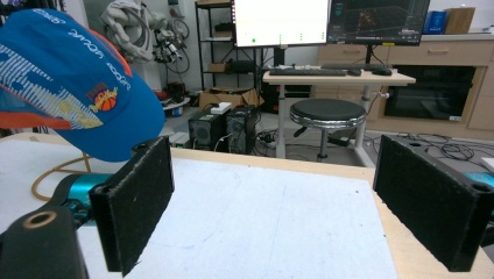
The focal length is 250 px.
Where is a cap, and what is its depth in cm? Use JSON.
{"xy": [75, 91], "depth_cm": 33.7}
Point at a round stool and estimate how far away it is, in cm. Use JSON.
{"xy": [327, 114], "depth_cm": 102.2}
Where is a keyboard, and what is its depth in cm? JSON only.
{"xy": [275, 72], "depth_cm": 150.1}
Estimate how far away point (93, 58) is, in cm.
34.2
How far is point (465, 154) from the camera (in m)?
1.910
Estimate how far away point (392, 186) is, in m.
0.090
